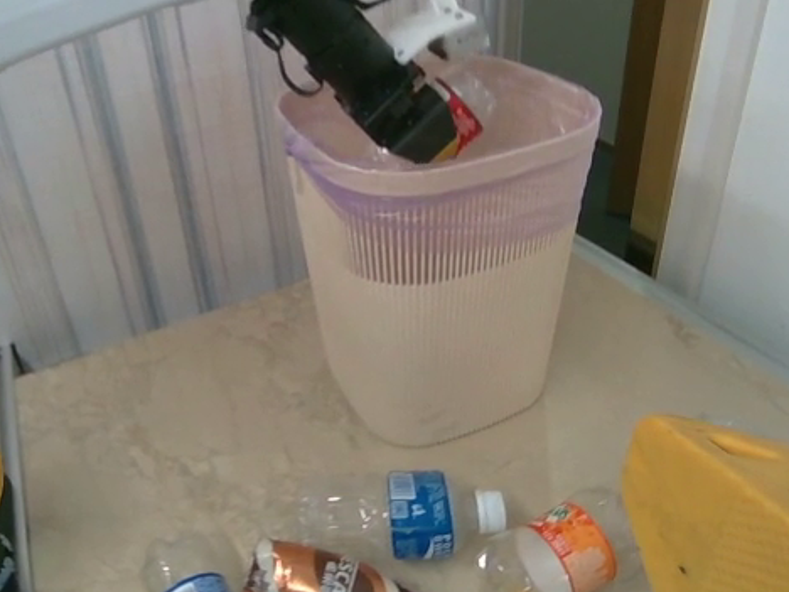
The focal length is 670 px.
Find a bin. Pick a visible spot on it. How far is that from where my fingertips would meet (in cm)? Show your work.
Where the fingertips would meet: at (309, 444), depth ≈ 9.4 cm
Bin: at (437, 260), depth ≈ 50.9 cm
Ahead = object depth − fingertip depth = 50.9 − 9.4 = 41.5 cm
Right of the fingertips ≈ 10.1 cm
Down from the fingertips ≈ 0.9 cm
Distance = √(ahead² + right² + down²) = √(41.5² + 10.1² + 0.9²) = 42.7 cm
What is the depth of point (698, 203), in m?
0.81
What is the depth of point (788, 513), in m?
0.06
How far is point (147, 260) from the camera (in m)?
0.86
